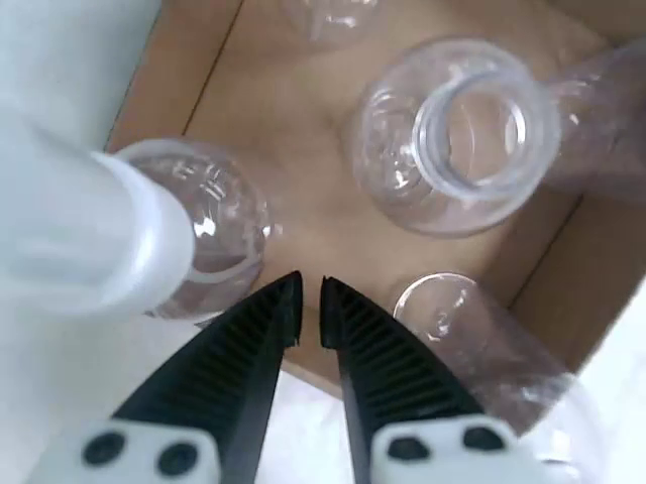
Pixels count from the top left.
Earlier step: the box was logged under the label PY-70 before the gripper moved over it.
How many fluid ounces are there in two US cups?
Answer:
There are 16 US fluid ounces in two US cups.
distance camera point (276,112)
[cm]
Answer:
19 centimeters
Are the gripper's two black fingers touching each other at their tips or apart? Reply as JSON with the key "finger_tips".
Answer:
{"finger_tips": "apart"}
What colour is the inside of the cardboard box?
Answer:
Light brown
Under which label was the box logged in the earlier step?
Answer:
The box was logged under the label PY-70.
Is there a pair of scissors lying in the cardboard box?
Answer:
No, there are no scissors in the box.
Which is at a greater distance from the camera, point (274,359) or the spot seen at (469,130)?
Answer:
the spot seen at (469,130)
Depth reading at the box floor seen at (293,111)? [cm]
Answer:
19 centimeters
